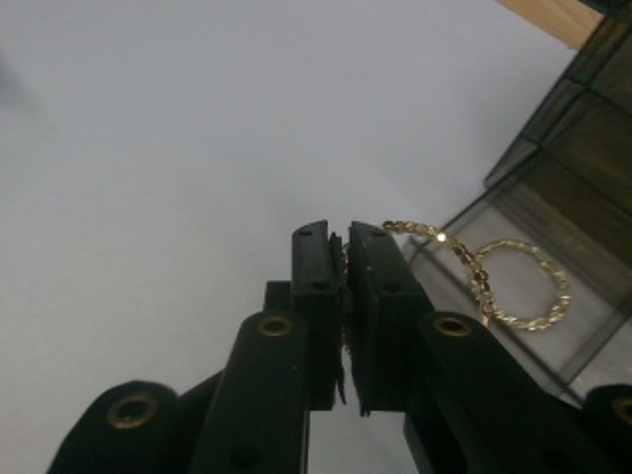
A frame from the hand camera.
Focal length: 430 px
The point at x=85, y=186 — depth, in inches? Around 8.2 in
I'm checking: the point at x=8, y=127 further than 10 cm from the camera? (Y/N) Y
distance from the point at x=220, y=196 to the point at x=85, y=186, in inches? Around 2.6 in
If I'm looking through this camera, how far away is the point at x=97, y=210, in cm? Around 20.2 cm
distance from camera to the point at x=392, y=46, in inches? Around 11.3 in
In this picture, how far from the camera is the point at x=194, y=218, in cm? Around 20.5 cm
